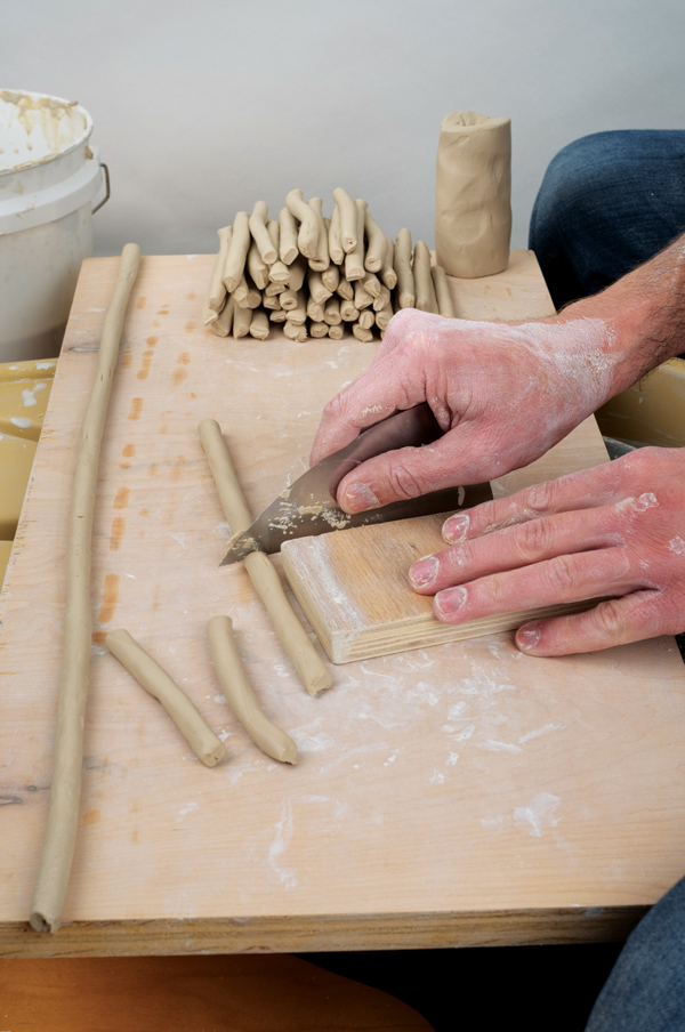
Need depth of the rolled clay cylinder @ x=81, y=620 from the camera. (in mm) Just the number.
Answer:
513
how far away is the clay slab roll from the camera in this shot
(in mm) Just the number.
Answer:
750
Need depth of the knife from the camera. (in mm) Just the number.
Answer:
544
